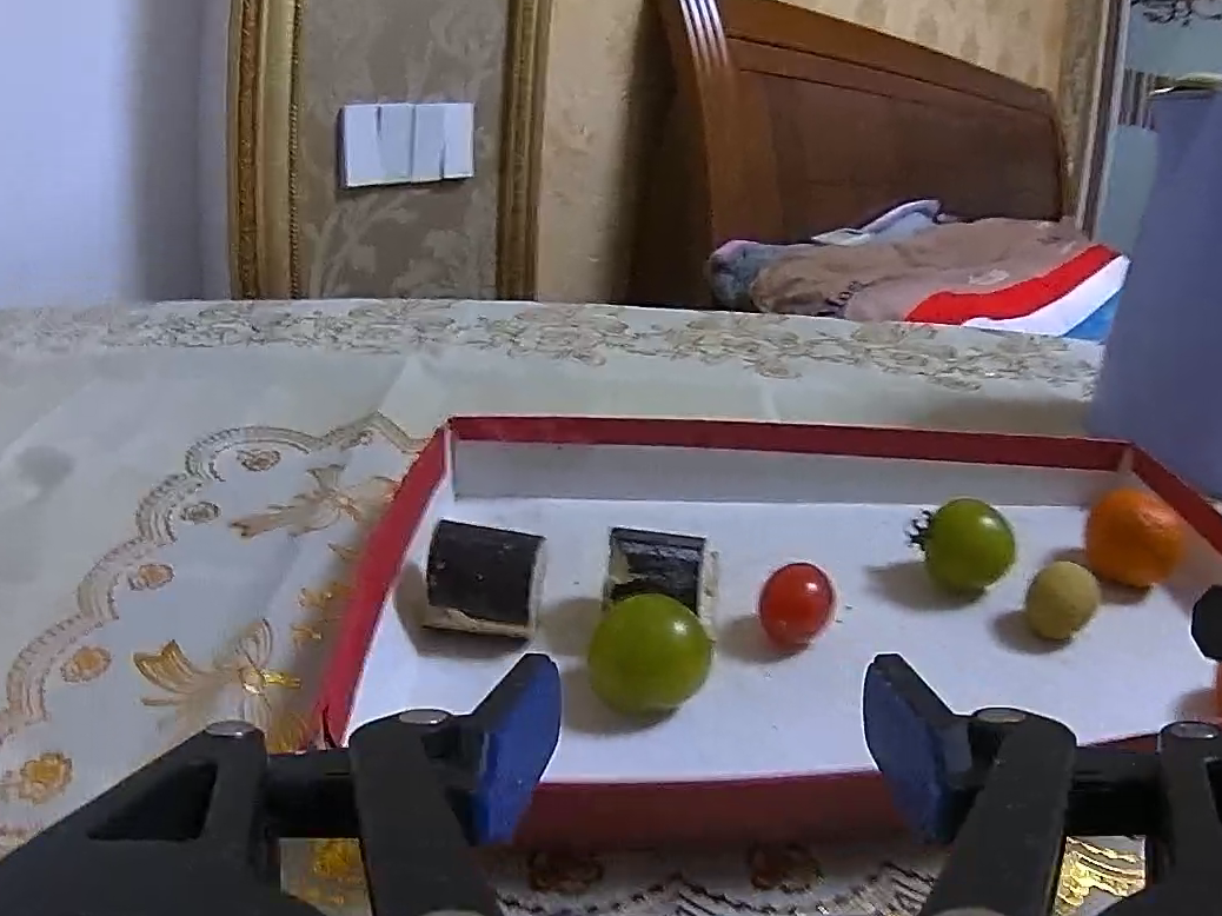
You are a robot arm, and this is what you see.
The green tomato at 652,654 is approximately 35 millimetres in width.
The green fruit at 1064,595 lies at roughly 289 millimetres from the camera.
